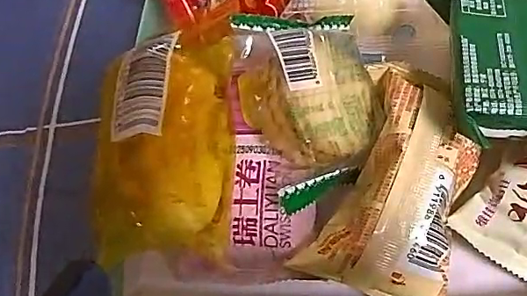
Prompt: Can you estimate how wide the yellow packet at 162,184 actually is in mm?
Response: 53mm

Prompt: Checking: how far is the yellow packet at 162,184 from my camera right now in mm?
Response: 182mm

